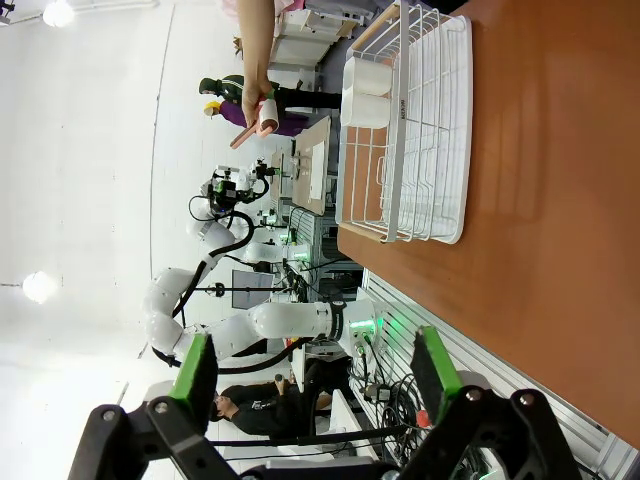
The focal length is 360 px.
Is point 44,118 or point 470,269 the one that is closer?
point 470,269

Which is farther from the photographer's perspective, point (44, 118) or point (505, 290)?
point (44, 118)

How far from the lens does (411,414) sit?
2.897 ft

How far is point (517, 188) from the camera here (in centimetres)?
47.0

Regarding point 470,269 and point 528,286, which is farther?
point 470,269

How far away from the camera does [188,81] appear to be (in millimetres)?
3335

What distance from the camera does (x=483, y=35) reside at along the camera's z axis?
521 mm

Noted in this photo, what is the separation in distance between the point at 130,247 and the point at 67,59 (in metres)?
2.28

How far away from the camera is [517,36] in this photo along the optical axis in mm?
436

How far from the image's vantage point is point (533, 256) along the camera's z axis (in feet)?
1.43

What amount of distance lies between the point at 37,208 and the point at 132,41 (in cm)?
208.3

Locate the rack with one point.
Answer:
(410,130)

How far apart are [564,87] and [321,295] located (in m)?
2.11

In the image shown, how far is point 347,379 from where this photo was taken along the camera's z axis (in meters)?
1.57

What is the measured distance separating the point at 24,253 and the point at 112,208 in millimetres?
1275

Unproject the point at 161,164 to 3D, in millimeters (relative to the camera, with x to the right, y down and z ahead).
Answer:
(-1633, -848, 3409)

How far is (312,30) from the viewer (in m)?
2.96

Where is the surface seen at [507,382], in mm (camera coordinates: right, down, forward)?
(327, 237, 546)
